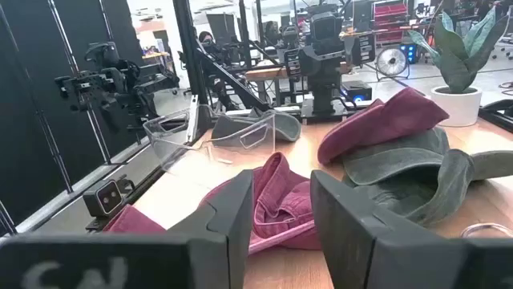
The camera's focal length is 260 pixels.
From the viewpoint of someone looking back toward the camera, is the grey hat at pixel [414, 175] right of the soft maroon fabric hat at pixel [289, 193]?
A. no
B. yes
A
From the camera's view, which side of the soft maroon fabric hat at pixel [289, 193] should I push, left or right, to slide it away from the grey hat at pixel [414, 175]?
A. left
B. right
B
